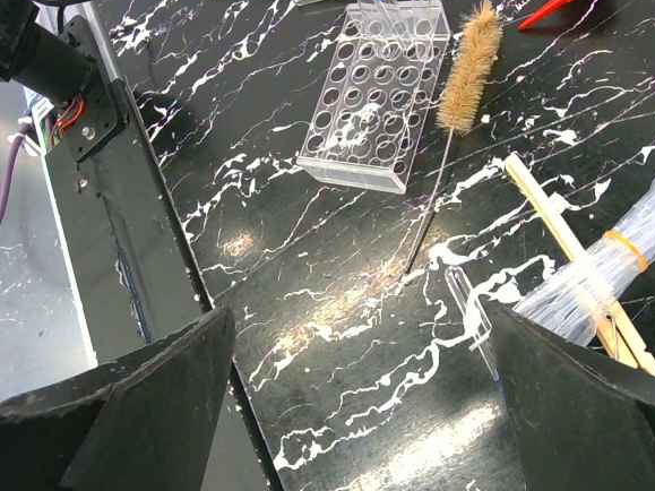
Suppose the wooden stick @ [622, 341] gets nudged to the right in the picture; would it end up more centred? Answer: no
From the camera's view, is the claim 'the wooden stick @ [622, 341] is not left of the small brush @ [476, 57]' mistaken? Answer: no
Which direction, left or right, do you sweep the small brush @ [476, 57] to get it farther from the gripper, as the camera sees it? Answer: right
